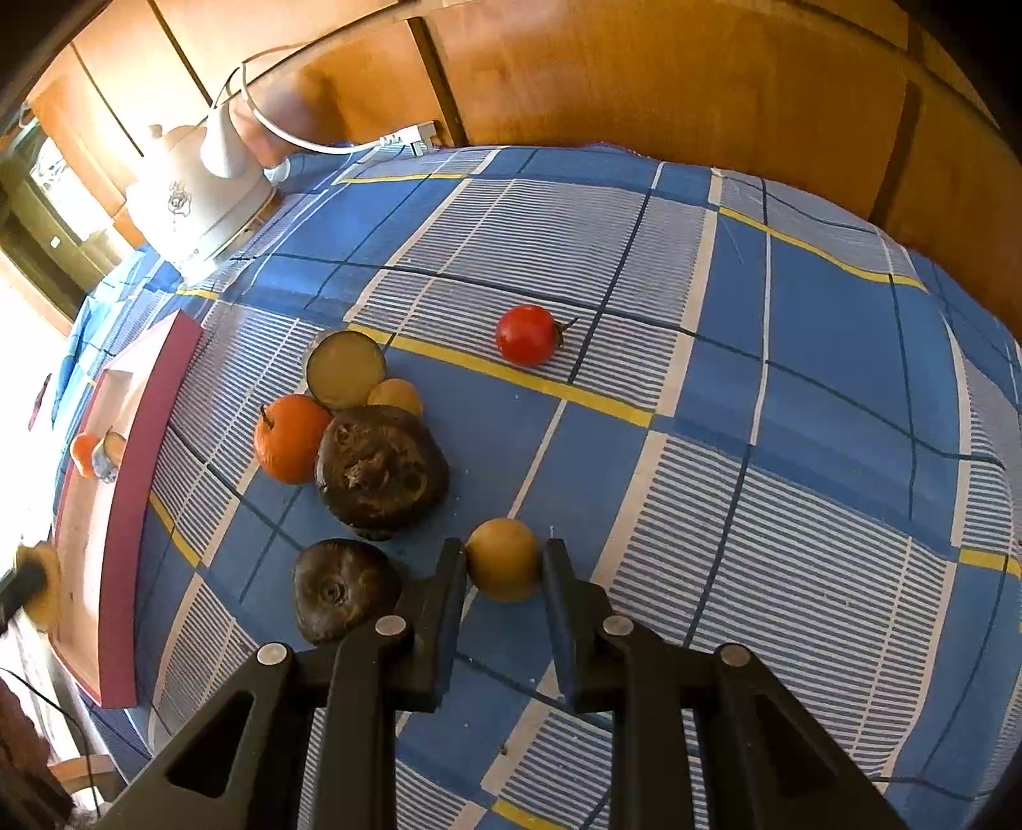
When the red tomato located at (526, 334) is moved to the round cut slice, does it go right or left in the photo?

left

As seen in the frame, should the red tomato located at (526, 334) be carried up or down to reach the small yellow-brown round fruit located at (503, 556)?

down

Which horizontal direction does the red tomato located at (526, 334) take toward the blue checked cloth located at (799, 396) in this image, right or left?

right

